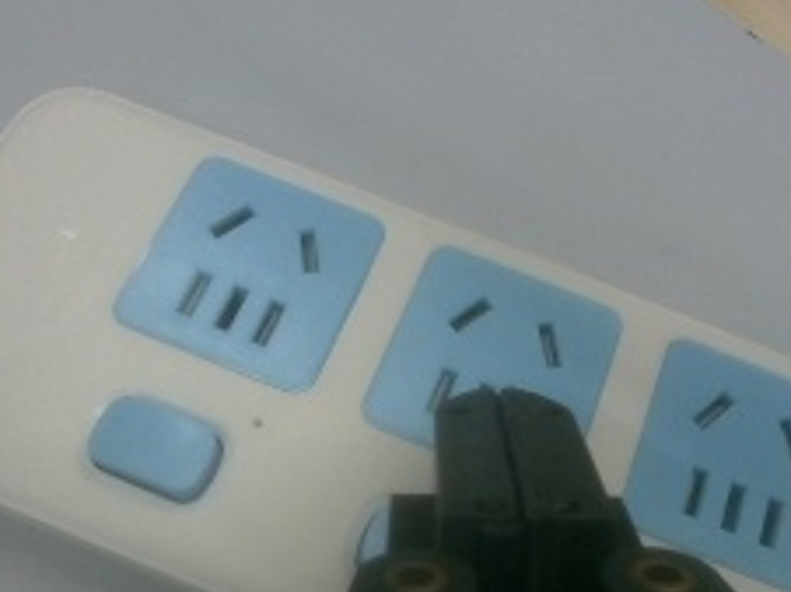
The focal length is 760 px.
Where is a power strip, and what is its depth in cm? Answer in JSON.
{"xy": [169, 338], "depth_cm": 11.8}
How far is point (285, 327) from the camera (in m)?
0.12
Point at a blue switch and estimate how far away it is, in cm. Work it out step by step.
Location: (155, 446)
Endpoints: (99, 418), (212, 475)
Size in the image = √((212 − 99)² + (475 − 418)²) = 127 px
Actual size ≈ 1.9 cm
Distance = focal length × actual size ÷ size in the image = 760 × 1.9 ÷ 127 = 11.4 cm
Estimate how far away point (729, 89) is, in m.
0.19
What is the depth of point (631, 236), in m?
0.17
